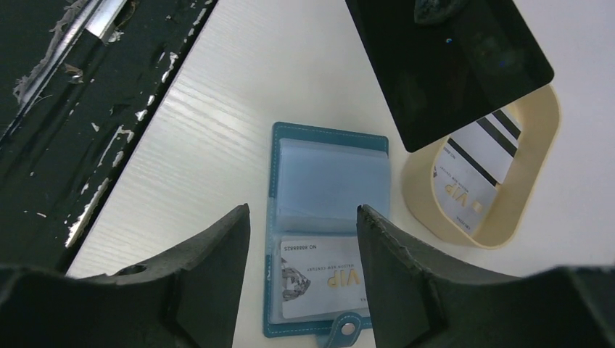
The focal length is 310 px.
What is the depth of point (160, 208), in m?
0.213
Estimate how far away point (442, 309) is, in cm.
6.0
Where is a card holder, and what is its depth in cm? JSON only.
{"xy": [329, 177], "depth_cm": 24.6}
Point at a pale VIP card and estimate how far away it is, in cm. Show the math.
Location: (323, 286)
Edges: (315, 238), (325, 313)
Apparent size = sqrt((325 - 315)^2 + (313 - 238)^2) = 76 px
Physical size ≈ 5.5 cm
Depth = focal length * physical size / apparent size = 310 * 5.5 / 76 = 22.4 cm
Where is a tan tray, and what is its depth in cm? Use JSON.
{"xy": [534, 110], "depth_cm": 32.0}
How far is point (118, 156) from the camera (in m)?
0.208
